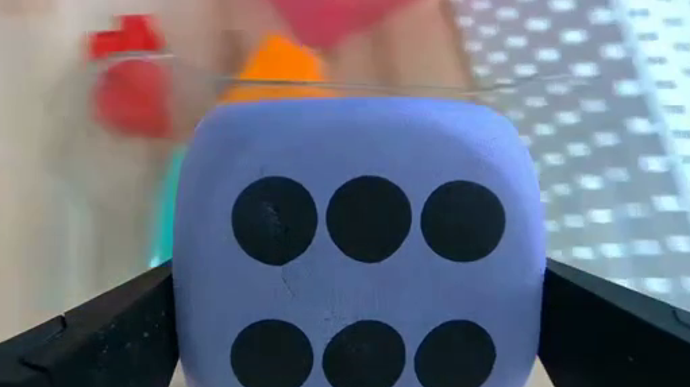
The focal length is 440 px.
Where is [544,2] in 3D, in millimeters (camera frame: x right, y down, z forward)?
(117, -112, 266)

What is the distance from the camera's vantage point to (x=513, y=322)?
92mm

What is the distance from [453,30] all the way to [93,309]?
334mm

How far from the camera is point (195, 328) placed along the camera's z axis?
0.287 ft

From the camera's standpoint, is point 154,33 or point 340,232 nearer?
point 340,232

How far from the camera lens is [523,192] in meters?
0.092

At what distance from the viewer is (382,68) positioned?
0.323 metres

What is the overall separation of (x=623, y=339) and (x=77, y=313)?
93 millimetres

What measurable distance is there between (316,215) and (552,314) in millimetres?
54

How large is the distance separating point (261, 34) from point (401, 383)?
26.6 centimetres

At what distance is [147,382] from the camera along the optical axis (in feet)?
0.265

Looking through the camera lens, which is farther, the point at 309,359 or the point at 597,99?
the point at 597,99

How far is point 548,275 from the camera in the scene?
0.095 meters

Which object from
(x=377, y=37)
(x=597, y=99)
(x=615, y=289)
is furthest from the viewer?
(x=377, y=37)

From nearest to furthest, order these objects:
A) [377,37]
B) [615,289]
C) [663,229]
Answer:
1. [615,289]
2. [663,229]
3. [377,37]

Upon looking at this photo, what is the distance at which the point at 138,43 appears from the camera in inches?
9.60

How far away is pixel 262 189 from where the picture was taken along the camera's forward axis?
86 mm

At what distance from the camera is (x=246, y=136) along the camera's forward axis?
87 mm

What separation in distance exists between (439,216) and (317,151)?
0.028 m

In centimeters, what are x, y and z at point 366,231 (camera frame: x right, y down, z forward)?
(0.4, 0.8, 8.9)

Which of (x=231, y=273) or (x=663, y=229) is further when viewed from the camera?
(x=663, y=229)

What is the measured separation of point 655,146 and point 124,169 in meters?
0.286

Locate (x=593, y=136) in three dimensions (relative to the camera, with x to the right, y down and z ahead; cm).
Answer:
(13.8, -3.2, 25.2)
